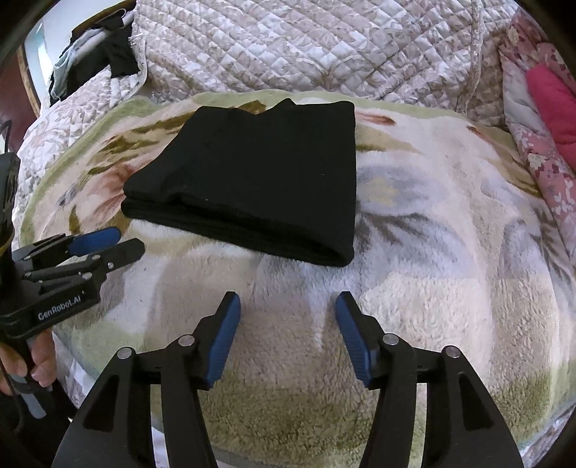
far object the spot at <220, 79> vs the spot at <321, 130> = spot at <220, 79>
3D distance between the spot at <321, 130> and the spot at <444, 230> (inches) = 5.5
range the spot at <220, 79> to the spot at <159, 85> (inches) = 7.6
